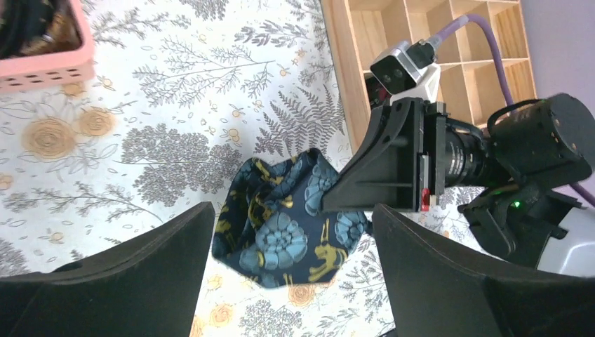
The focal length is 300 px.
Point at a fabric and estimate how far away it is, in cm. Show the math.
Location: (285, 243)
Edges: (244, 275), (332, 166)
Size in pixels = sqrt((332 - 244)^2 + (275 - 166)^2) = 140 px
True size ≈ 11.3 cm
Distance from the camera = focal length * true size / size in pixels = 300 * 11.3 / 140 = 24.2 cm
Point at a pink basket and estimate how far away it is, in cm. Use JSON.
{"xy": [40, 71], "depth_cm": 22.2}
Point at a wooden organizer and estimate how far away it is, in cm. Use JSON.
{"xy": [368, 24], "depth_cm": 46.7}
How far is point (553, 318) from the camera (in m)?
0.050
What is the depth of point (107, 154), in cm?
30.5
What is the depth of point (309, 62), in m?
0.420
